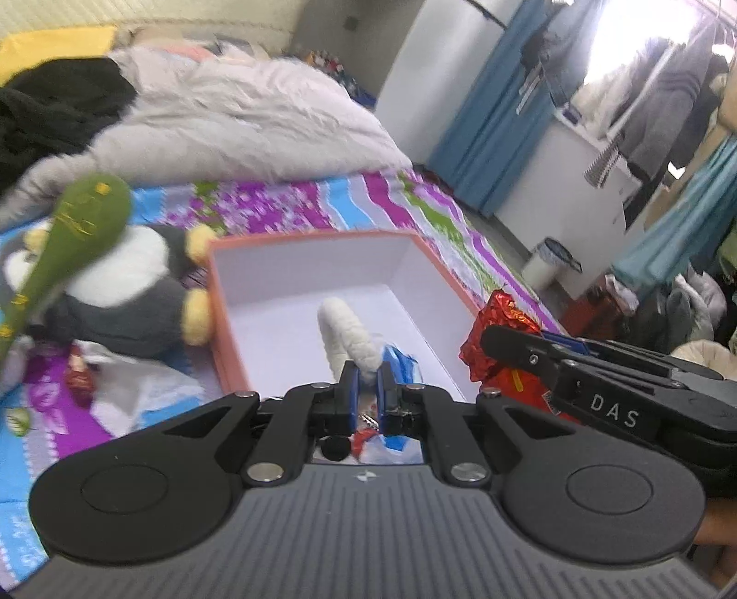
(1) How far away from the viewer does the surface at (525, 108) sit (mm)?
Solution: 1743
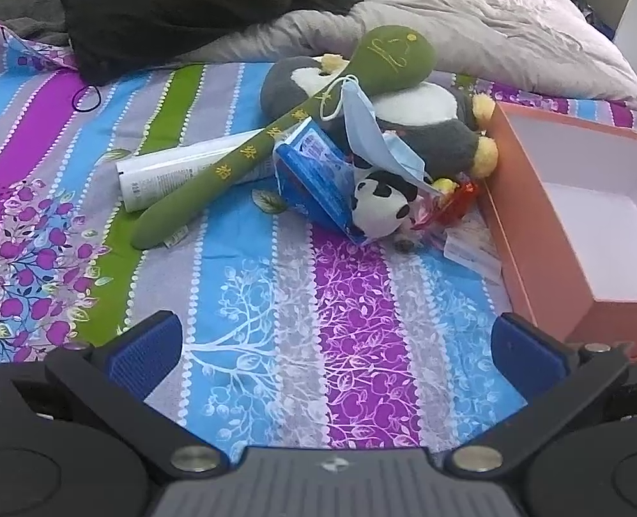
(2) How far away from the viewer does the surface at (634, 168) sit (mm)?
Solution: 639
